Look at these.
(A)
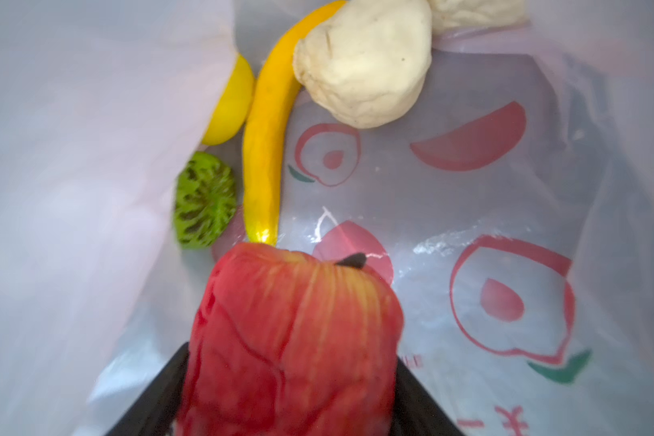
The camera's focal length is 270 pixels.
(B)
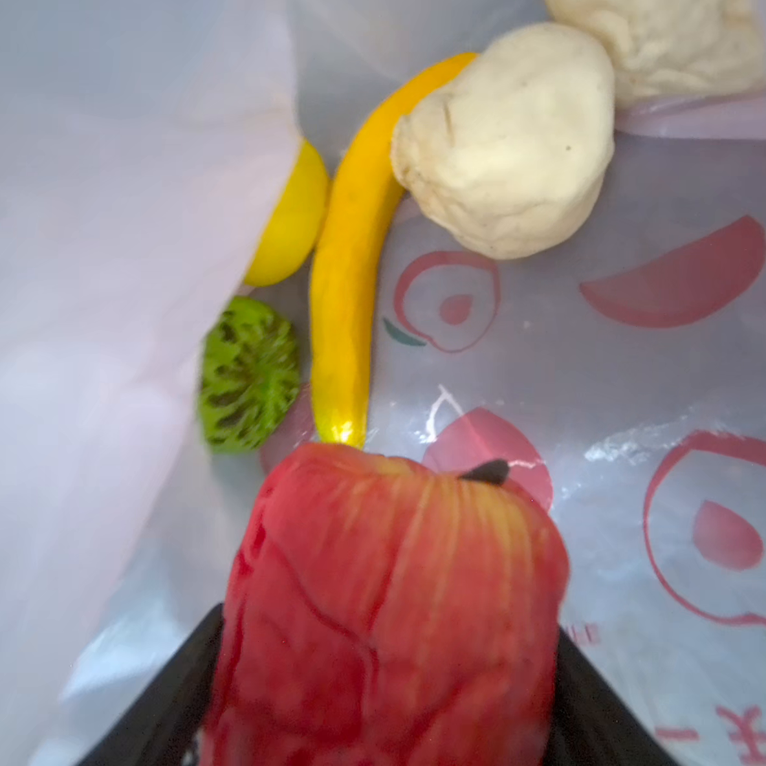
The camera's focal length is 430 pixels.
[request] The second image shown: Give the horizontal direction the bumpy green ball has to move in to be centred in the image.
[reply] right
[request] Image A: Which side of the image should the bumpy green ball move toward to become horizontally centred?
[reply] right
